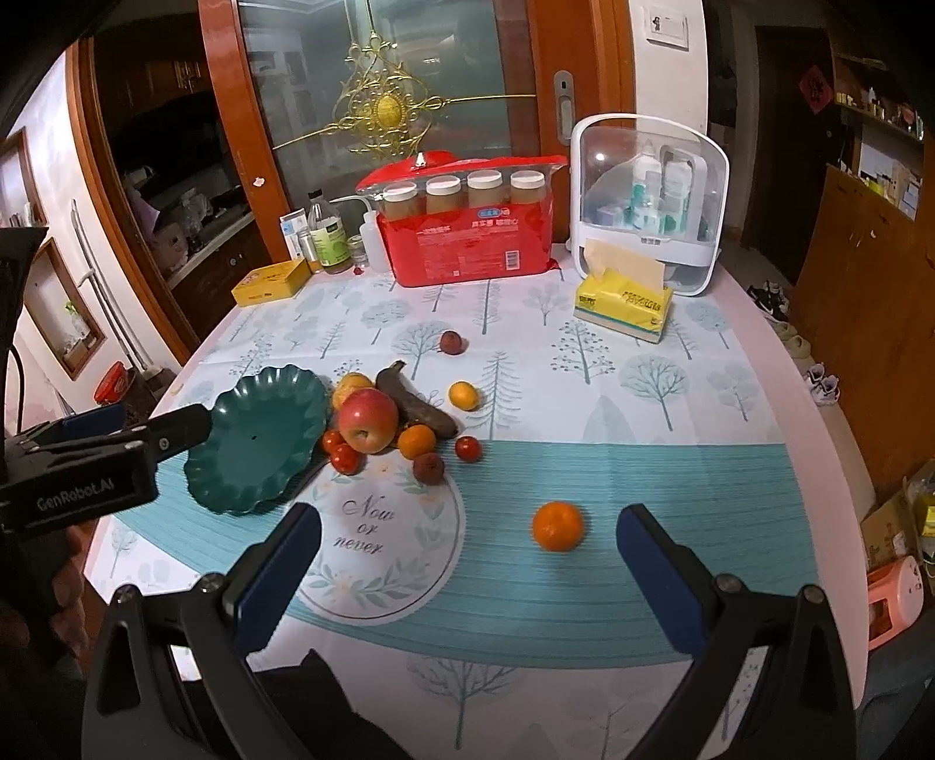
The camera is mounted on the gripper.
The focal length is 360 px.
(1) Which horizontal direction in the camera image points from the apple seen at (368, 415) toward the orange seen at (556, 524): right or left?
Solution: Right
(2) A vertical partition drawn in the image halfway between the orange seen at (556, 524) and the apple splits the picture in two. Which part holds the apple: left or right?
Solution: Left
